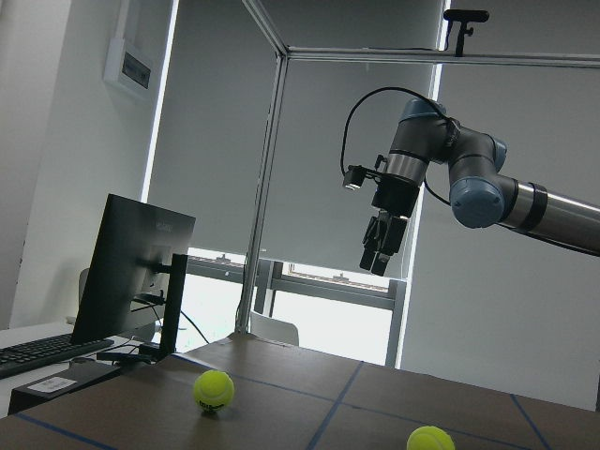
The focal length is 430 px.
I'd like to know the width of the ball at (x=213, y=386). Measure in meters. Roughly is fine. ~0.06 metres
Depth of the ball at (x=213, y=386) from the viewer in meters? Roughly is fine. ~0.72 metres
